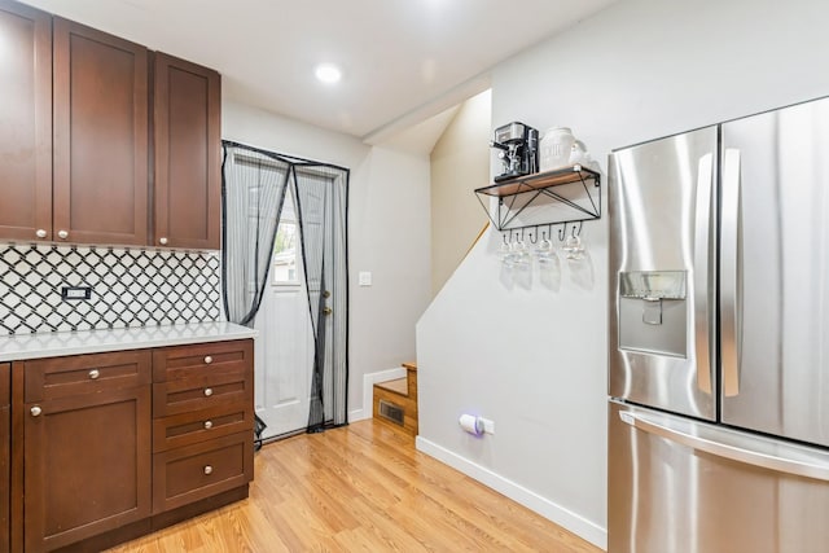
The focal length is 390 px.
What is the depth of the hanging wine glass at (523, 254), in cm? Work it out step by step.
Edges: (522, 239), (522, 265)
True size: about 14.1 cm
Apparent size = 265 - 239 = 26 px
Depth = focal length * true size / apparent size = 390 * 14.1 / 26 = 211.5 cm
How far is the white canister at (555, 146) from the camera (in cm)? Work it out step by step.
Edges: (557, 127), (557, 169)
True size: about 20.5 cm
Apparent size = 169 - 127 = 42 px
Depth = focal length * true size / apparent size = 390 * 20.5 / 42 = 190.4 cm
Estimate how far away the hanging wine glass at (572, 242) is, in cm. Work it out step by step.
Edges: (572, 225), (577, 260)
True size: about 17.3 cm
Apparent size = sqrt((577 - 572)^2 + (260 - 225)^2) = 35 px
Depth = focal length * true size / apparent size = 390 * 17.3 / 35 = 192.8 cm
